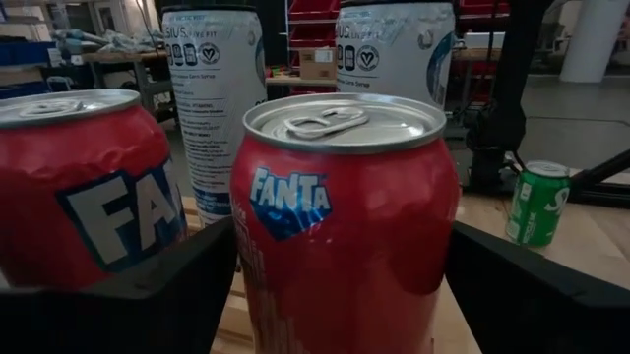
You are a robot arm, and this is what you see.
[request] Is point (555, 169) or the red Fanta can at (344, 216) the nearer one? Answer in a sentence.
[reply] Of the red Fanta can at (344, 216) and point (555, 169), the one nearer the lens is the red Fanta can at (344, 216).
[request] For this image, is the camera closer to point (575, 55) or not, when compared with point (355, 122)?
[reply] no
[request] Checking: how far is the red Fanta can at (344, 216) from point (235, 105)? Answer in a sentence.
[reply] Point (235, 105) lies at a distance from the red Fanta can at (344, 216) of about 13.5 cm.
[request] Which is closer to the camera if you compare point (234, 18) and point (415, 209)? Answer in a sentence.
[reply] Point (234, 18) and point (415, 209) differ in depth, and the closer of them is point (415, 209).
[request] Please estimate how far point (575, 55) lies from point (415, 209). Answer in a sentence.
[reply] The direct distance between point (575, 55) and point (415, 209) works out to 683.9 cm.
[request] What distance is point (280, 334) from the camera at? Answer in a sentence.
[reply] In camera coordinates, point (280, 334) has a depth of 8.9 cm.
